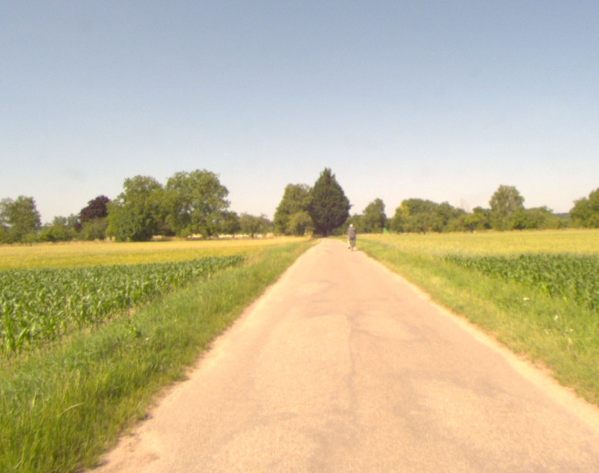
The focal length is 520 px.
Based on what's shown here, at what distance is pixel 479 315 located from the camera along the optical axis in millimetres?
8474

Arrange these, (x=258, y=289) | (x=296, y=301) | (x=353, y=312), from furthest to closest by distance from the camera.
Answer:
(x=258, y=289), (x=296, y=301), (x=353, y=312)

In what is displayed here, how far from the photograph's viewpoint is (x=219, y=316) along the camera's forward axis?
9091 mm

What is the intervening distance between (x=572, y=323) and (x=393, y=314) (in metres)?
3.03

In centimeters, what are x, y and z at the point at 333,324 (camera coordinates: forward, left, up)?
(867, -60, -145)

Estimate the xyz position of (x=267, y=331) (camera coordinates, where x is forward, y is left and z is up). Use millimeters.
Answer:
(8445, 468, -1521)

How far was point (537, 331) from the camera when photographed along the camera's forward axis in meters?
7.03

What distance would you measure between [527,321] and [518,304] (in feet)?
4.57

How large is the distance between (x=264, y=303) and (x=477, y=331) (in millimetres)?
5325

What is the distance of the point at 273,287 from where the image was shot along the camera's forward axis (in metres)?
14.8

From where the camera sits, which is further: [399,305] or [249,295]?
[249,295]

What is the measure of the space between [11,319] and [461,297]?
8.57m

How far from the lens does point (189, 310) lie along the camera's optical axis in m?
8.91

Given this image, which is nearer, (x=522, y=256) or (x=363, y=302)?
(x=363, y=302)

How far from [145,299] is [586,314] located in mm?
9591

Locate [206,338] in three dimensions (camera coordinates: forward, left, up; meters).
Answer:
(7.62, 1.30, -1.44)

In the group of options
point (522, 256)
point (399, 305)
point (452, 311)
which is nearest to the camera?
point (452, 311)

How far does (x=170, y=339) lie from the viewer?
6.80 m

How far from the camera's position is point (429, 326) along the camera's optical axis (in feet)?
27.6

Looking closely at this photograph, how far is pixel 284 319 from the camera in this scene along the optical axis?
9551 millimetres

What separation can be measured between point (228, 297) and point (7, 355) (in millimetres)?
4533

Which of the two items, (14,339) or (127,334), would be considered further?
(14,339)

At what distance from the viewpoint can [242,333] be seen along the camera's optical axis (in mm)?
8433
